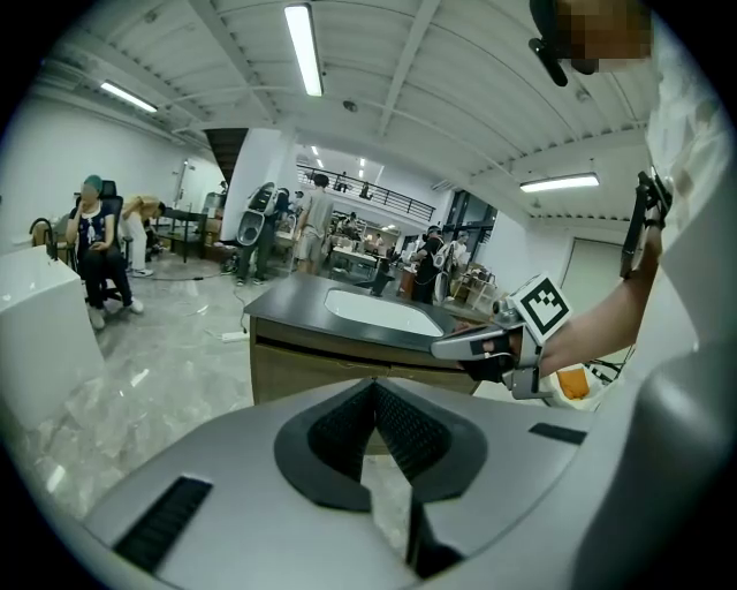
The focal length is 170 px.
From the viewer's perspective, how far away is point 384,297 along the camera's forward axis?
33.60 inches

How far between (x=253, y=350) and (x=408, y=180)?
21.253 feet

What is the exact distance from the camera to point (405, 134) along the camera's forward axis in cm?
216.5

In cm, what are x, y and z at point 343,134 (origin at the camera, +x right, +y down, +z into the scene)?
(-50.7, -268.1, 233.2)

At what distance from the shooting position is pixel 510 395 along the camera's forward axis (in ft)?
4.812

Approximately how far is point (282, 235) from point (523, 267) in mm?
4955

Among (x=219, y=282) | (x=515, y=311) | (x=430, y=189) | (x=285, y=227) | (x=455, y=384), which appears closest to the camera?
(x=515, y=311)

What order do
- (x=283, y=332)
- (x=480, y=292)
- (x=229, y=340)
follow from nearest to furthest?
(x=283, y=332), (x=229, y=340), (x=480, y=292)

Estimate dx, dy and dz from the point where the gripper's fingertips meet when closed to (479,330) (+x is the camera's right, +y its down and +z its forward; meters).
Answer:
(0.142, 0.000, 0.111)

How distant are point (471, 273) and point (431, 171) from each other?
267.7cm

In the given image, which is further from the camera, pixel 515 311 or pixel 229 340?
pixel 229 340

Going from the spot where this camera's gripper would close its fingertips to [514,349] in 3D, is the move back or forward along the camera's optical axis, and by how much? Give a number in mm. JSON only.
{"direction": "forward", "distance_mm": 70}

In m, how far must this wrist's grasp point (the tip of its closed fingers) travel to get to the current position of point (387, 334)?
0.385

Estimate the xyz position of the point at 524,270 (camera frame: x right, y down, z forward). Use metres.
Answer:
(3.377, -0.493, 3.173)

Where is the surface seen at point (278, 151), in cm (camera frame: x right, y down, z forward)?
(-163.3, -240.9, 227.5)

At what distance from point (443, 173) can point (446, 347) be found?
3527mm

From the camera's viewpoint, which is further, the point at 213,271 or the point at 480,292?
the point at 480,292

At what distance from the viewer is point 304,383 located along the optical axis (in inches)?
17.86

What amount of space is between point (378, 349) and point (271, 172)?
341.1 centimetres

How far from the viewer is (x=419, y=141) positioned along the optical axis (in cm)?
224.8

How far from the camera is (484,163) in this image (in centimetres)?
220.6

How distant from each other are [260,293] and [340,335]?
2.199 metres

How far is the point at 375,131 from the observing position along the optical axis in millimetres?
2307

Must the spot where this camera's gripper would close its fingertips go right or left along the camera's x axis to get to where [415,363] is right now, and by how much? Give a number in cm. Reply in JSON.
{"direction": "right", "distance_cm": 11.4}

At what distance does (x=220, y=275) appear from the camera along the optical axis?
2.142 meters

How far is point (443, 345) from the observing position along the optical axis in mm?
226

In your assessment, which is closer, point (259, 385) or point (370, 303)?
point (259, 385)
